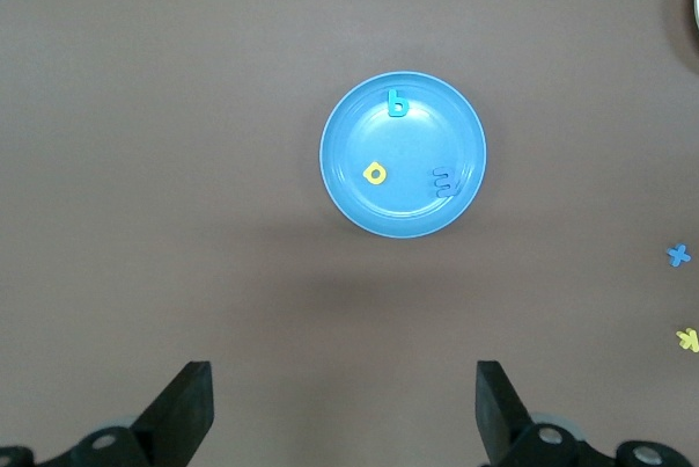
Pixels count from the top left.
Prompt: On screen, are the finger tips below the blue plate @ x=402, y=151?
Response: yes

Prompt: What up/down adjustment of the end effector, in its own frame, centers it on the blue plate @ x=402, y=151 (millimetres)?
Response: up: 90

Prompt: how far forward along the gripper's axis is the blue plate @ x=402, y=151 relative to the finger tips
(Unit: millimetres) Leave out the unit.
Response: 392

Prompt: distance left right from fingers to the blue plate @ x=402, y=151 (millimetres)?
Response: right: 44

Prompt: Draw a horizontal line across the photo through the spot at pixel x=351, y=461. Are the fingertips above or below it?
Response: above

